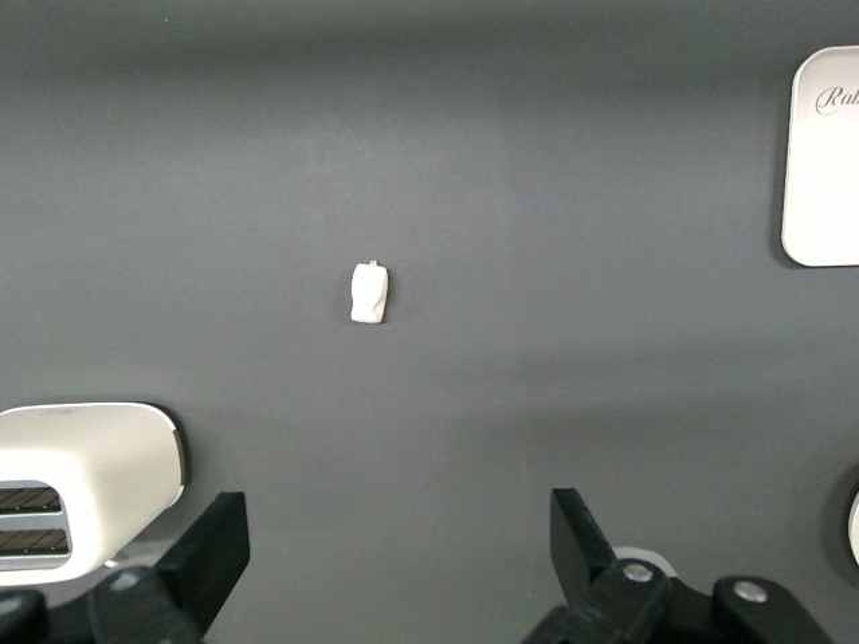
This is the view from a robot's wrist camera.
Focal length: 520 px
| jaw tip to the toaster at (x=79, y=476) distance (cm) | 42 |
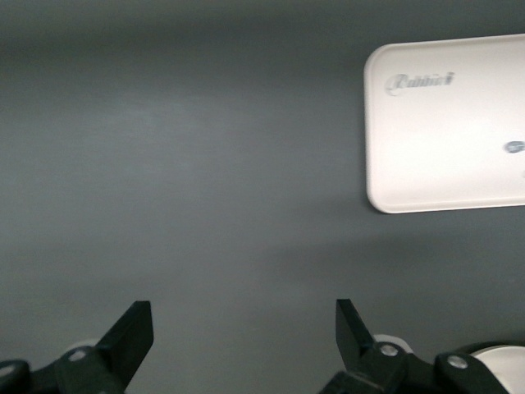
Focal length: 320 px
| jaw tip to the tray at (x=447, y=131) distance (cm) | 40 |
